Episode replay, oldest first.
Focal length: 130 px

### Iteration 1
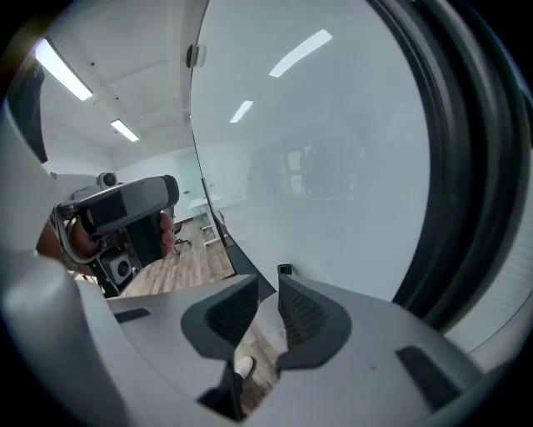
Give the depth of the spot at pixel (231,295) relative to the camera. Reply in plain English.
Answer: The camera is 70 mm from the spot at pixel (231,295).
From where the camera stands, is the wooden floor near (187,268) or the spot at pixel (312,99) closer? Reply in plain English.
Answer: the spot at pixel (312,99)

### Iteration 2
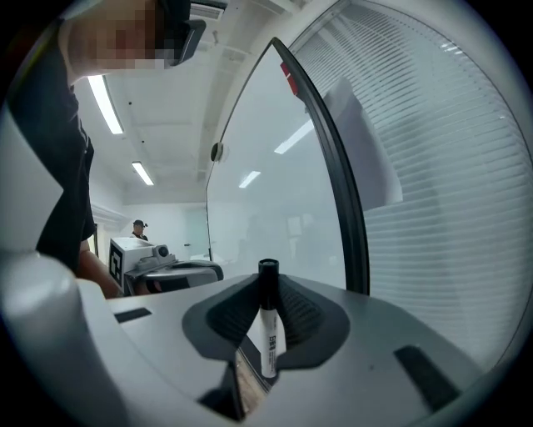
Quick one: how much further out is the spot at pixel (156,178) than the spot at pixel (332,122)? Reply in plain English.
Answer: About 3349 mm.
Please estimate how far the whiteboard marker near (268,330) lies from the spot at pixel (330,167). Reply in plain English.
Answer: It's about 182 mm.

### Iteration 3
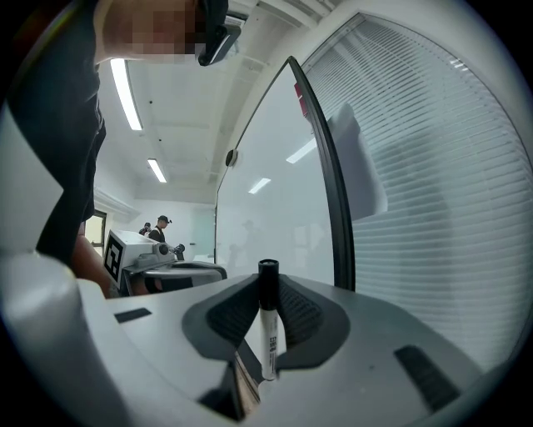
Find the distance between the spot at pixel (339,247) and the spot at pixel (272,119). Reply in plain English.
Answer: Roughly 343 mm in a straight line.
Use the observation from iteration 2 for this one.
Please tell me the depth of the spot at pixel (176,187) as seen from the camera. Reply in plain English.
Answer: Roughly 4231 mm from the viewpoint.
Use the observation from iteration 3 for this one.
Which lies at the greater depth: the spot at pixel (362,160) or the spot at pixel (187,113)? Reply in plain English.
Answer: The spot at pixel (187,113), I'd say.
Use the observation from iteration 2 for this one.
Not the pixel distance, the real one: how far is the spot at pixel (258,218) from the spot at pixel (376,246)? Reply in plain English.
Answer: The distance is about 221 mm.
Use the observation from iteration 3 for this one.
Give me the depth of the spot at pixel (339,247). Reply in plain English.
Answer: I'd say 122 mm.
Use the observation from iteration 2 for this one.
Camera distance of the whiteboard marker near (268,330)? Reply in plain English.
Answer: 104 mm or so.
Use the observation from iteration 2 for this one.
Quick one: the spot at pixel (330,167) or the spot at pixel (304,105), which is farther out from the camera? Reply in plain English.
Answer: That's the spot at pixel (304,105).
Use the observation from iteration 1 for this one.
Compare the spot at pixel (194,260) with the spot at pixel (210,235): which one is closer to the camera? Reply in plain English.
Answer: The spot at pixel (194,260) is closest.
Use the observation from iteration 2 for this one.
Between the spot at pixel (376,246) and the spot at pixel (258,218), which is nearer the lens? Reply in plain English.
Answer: The spot at pixel (376,246) is nearer the lens.
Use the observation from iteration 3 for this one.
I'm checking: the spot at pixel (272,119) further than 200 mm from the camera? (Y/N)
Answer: Y.
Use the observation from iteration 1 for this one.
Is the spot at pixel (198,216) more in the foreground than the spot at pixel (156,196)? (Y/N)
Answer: N.
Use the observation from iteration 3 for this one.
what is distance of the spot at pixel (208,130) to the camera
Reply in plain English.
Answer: Close to 2390 mm.
